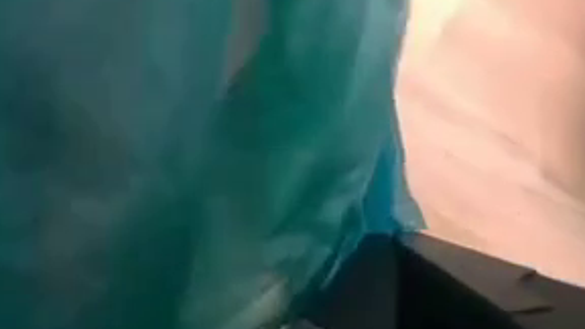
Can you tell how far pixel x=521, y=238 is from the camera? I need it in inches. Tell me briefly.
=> Seen from the camera, pixel x=521, y=238 lies at a depth of 11 inches.
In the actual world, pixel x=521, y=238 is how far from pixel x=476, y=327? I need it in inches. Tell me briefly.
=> The direct distance between pixel x=521, y=238 and pixel x=476, y=327 works out to 9 inches.
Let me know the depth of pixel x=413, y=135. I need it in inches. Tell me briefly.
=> Seen from the camera, pixel x=413, y=135 lies at a depth of 11 inches.
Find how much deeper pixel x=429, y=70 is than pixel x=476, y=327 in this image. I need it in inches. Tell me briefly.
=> The depth of pixel x=429, y=70 exceeds that of pixel x=476, y=327 by 8 inches.
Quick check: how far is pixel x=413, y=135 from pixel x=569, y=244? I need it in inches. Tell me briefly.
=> Taking depth into account, pixel x=413, y=135 and pixel x=569, y=244 are 3 inches apart.
